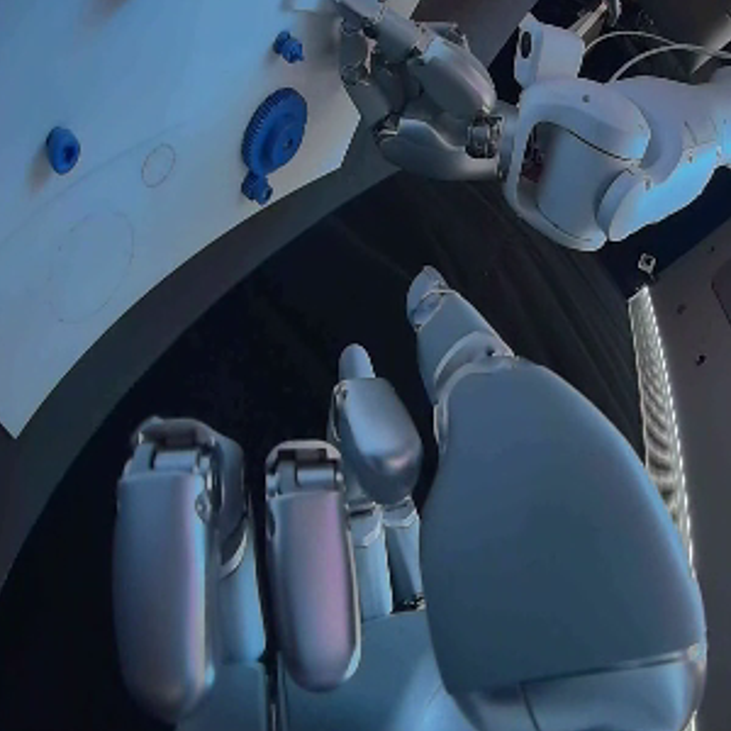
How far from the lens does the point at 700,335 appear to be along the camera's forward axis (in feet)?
4.153

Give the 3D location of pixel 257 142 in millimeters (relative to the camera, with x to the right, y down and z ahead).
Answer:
(-86, -133, 226)

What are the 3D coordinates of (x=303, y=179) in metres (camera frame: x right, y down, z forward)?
(-0.074, -0.165, 0.350)

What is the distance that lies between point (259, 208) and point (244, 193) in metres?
0.042

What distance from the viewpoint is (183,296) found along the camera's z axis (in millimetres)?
290

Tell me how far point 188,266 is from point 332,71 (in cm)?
17.9

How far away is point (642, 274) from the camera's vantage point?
1959 mm

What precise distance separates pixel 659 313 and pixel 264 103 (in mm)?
2595

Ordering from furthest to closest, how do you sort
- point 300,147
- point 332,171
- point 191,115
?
point 332,171, point 300,147, point 191,115

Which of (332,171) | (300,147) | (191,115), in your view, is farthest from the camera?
(332,171)

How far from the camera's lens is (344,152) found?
0.384 metres

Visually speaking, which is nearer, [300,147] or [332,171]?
[300,147]

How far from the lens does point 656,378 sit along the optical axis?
1425 mm

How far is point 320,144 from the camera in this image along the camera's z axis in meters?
0.328

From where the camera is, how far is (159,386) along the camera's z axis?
1.038 feet

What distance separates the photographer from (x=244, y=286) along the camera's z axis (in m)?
0.406

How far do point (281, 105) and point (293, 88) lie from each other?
0.072ft

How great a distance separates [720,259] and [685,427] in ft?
4.083

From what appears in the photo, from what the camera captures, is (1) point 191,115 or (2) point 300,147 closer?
(1) point 191,115

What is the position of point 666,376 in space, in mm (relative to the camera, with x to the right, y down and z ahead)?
(1740, -2, 1372)

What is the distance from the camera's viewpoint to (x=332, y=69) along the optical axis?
0.248m

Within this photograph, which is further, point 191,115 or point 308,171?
point 308,171

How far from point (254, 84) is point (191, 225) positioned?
0.311 ft
